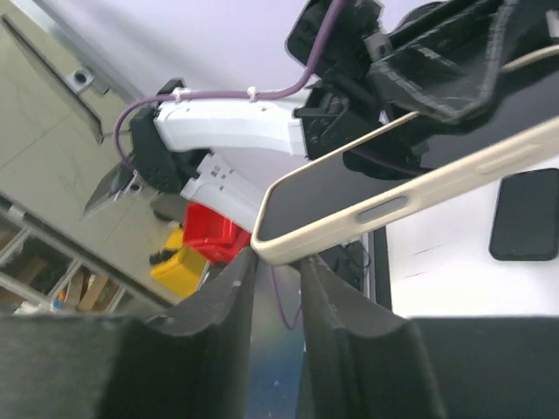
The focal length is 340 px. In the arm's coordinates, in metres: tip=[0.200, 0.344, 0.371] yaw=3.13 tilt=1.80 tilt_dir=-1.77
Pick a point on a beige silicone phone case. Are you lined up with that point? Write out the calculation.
Beige silicone phone case: at (533, 146)
Spot straight below the gripper: below the picture
Offset right in the picture ≈ 0.097 m
Offset up in the picture ≈ -0.016 m, ignoring height (the point only appears above the landing spot because of the viewpoint)
Picture right, in the arm's axes = (cos(yaw), sin(yaw)) = (cos(3.13), sin(3.13)) = (-1.000, 0.012)
Picture up, in the arm's axes = (-sin(yaw), cos(yaw)) = (-0.012, -1.000)
Move = offset right * picture right + offset up * picture up = 0.097 * (-1.000, 0.012) + (-0.016) * (-0.012, -1.000) = (-0.097, 0.017) m
Goal = tip + move = (0.200, 0.344) + (-0.097, 0.017) = (0.103, 0.361) m
Length of the move = sqrt((-0.097)^2 + 0.017^2) = 0.098 m
Lined up (within 0.02 m)? 0.098 >= 0.02, so no
